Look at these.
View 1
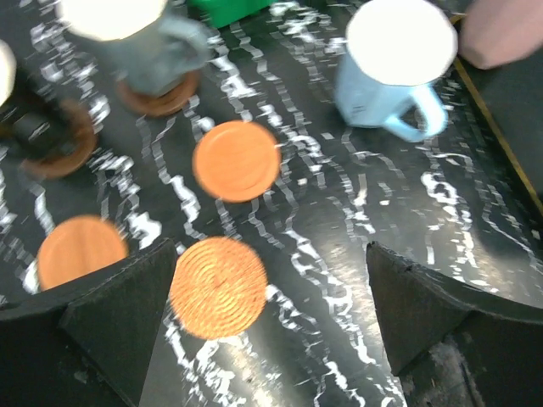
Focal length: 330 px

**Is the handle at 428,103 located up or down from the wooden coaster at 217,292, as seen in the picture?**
up

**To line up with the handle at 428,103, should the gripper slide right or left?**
right

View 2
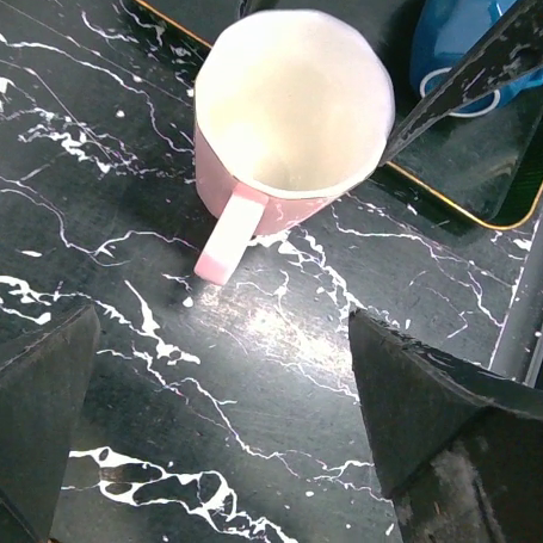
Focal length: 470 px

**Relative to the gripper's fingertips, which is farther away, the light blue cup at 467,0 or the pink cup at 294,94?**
the light blue cup

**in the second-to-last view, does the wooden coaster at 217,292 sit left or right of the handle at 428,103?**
left

